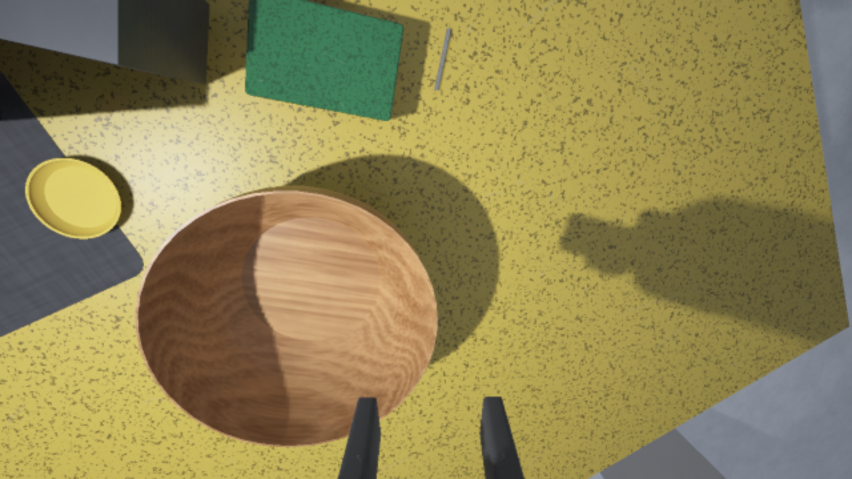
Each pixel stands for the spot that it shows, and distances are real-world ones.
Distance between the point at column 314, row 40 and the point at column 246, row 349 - 22.6cm
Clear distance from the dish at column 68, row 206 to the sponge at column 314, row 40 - 11.3cm
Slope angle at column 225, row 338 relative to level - 54 deg
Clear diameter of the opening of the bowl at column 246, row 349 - 17.0cm
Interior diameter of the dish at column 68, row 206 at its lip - 5.2cm
